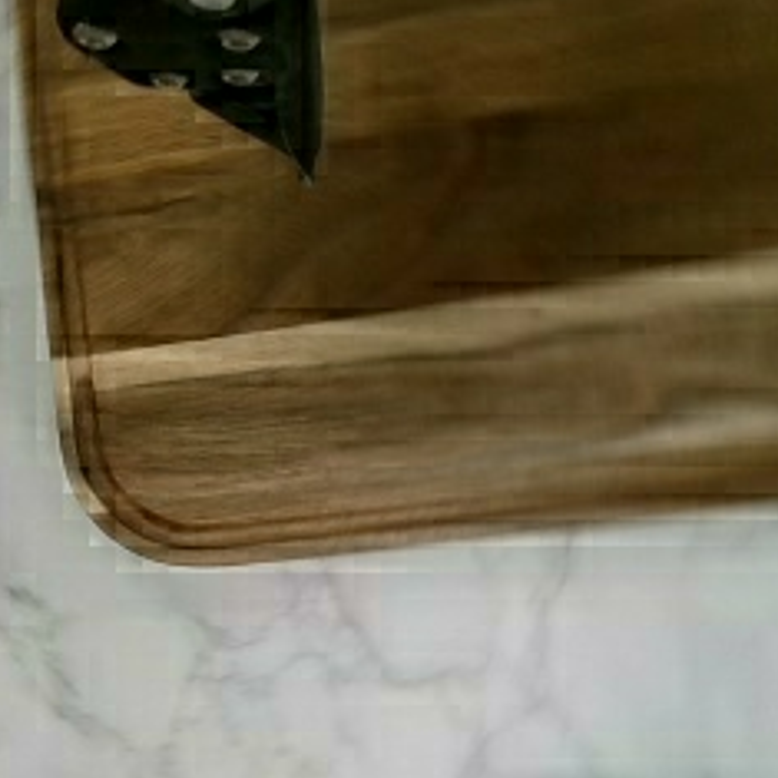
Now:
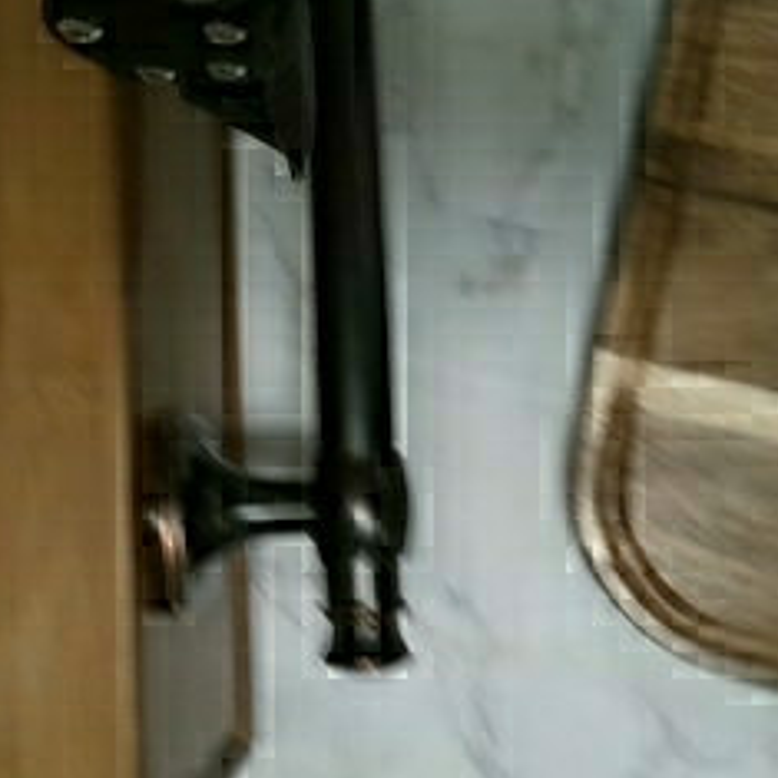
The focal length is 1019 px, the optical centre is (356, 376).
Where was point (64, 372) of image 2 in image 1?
out of view
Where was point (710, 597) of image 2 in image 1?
[186, 508]
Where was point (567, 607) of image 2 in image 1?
[105, 565]
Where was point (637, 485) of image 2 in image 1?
[111, 448]
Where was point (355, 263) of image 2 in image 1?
out of view
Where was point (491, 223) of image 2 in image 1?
out of view
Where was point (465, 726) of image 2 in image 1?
[55, 694]
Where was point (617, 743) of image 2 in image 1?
[176, 657]
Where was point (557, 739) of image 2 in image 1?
[130, 674]
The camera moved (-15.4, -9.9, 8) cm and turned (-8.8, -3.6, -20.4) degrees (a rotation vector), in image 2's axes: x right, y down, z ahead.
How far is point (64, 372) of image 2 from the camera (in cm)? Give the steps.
Match in image 1: out of view, so can't triangulate
Depth by eye ≈ 23.1 cm
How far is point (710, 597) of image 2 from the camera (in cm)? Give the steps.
Match in image 1: (186, 508)
Lens distortion: small
Corrected for the turn = (186, 508) rotated by (8.8, 3.6, 20.4) degrees = (243, 298)
Parallax in x = 243 − 710 = -467 px
Pixels from centre = 243 − 356 = -113 px
Depth = (focal length × move right − pixels from centre × move ahead) ÷ parallax = (1019 × (-15.4) − (-113) × 8) ÷ (-467) = (-15692.6 − (-904)) ÷ (-467) = -14788.6 ÷ (-467) = 31.7 cm
